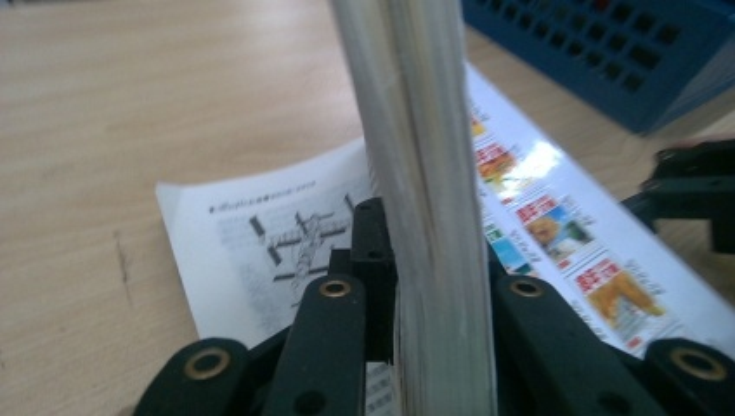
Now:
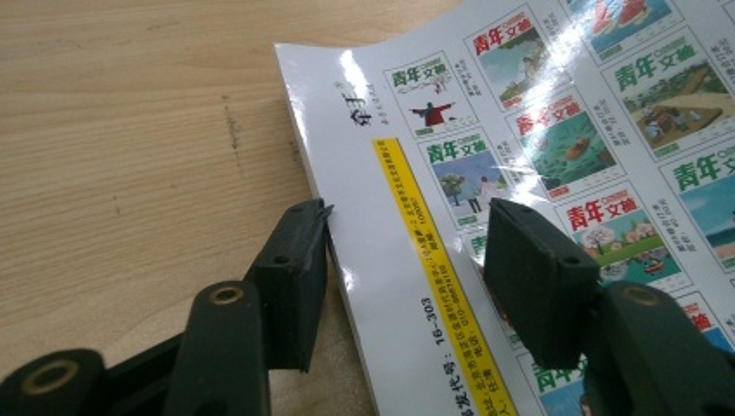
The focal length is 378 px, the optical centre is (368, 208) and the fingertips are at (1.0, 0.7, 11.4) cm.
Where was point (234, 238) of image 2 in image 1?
[122, 370]
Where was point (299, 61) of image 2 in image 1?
[178, 201]
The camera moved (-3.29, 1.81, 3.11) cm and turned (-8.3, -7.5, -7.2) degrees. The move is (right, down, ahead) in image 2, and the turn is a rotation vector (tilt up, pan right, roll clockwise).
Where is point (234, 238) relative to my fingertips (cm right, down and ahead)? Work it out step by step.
Match in image 1: (122, 370)
Lens distortion: small
Corrected for the turn = (122, 370) rotated by (8.3, 7.5, 7.2) degrees = (183, 275)
Shift in x = 183 - 234 = -51 px
Pixels from centre = 183 - 368 = -185 px
Depth = (focal length * move right - pixels from centre * move ahead) / shift = (378 * (-3.29) - (-185) * 3.11) / (-51) = (-1243.62 - (-575.35)) / (-51) = -668.27 / (-51) = 13.1 cm
Right of the camera = (x - centre x) * depth / focal length = (234 - 368) * 13.1 / 378 = -4.6 cm
Down from the camera = (y - centre y) * depth / focal length = (238 - 208) * 13.1 / 378 = 1.0 cm
From the fingertips = (right, down, depth) - fingertips = (-4.6, 1.0, 13.1) - (1.0, 0.7, 11.4) = (-5.6, 0.3, 1.7) cm
Between the fingers? no
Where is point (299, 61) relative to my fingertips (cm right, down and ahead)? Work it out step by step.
Match in image 1: (178, 201)
Lens distortion: small
Corrected for the turn = (178, 201) rotated by (8.3, 7.5, 7.2) degrees = (239, 128)
Shift in y = 128 - 61 = 67 px
Pixels from centre = 128 - 208 = -80 px
Depth = (focal length * move down - pixels from centre * move ahead) / shift = (378 * 1.81 - (-80) * 3.11) / 67 = (684.18 - (-248.8)) / 67 = 932.98 / 67 = 13.9 cm
Right of the camera = (x - centre x) * depth / focal length = (299 - 368) * 13.9 / 378 = -2.5 cm
Down from the camera = (y - centre y) * depth / focal length = (61 - 208) * 13.9 / 378 = -5.4 cm
From the fingertips = (right, down, depth) - fingertips = (-2.5, -5.4, 13.9) - (1.0, 0.7, 11.4) = (-3.5, -6.1, 2.5) cm
Between the fingers? no
